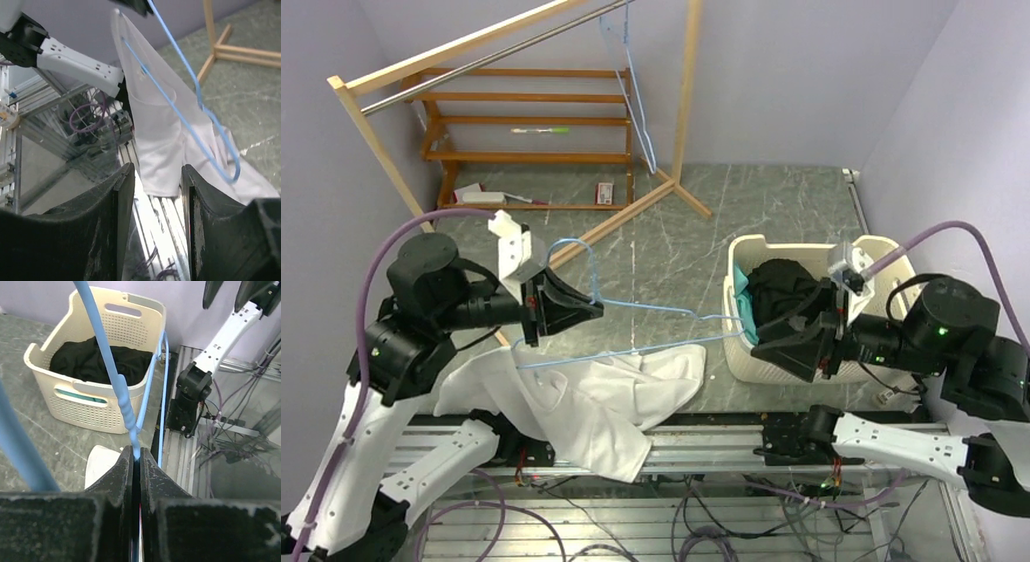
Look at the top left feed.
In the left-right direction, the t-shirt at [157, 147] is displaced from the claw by 2.1 cm to the left.
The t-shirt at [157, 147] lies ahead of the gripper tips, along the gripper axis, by 26.9 cm.
